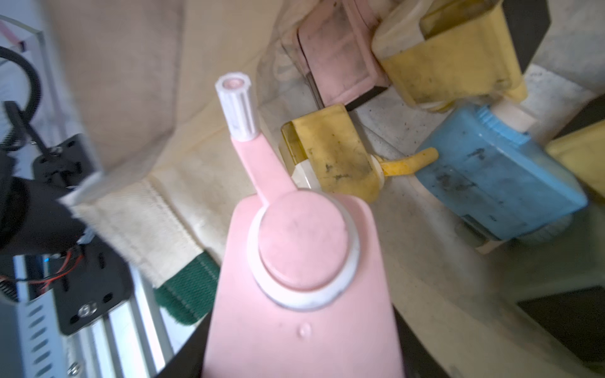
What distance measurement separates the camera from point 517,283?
15.0 centimetres

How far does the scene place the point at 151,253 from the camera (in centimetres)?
12.9

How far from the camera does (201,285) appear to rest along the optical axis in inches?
5.70

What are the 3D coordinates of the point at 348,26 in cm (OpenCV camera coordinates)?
(4.1, -11.1, 16.3)

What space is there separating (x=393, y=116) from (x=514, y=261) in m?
0.151

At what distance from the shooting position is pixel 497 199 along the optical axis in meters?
0.144

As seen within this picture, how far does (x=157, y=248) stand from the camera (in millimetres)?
130

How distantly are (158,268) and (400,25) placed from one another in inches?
8.30

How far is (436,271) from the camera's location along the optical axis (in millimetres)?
185

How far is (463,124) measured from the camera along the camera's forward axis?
14.2 centimetres

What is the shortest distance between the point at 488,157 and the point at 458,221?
0.253 feet

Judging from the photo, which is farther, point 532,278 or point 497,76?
point 532,278

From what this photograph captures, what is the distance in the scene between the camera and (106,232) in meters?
0.115

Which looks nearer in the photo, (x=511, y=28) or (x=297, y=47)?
(x=511, y=28)

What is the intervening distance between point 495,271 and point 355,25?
220 millimetres

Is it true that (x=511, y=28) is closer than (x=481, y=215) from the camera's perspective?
Yes

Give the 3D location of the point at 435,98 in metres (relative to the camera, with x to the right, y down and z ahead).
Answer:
(0.104, -0.057, 0.157)
